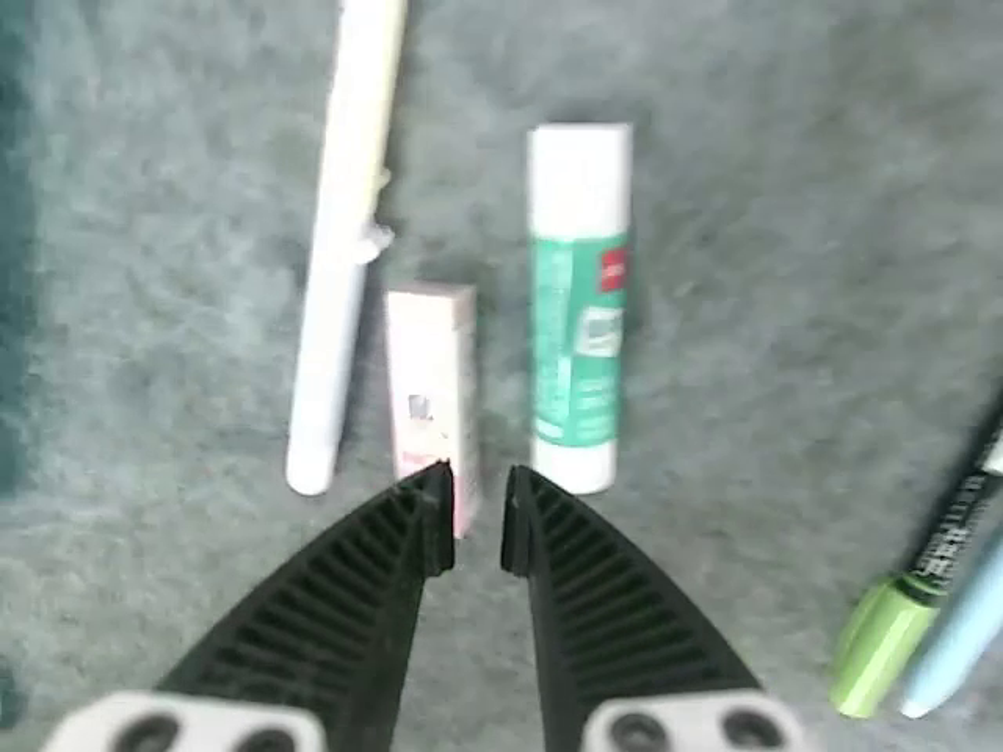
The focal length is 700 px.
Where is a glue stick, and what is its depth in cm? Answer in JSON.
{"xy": [580, 306], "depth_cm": 15.0}
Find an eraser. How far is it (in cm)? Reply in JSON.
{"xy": [431, 384], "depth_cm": 15.9}
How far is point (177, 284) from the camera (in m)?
0.17
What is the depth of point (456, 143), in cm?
15.8
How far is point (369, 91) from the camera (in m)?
0.14
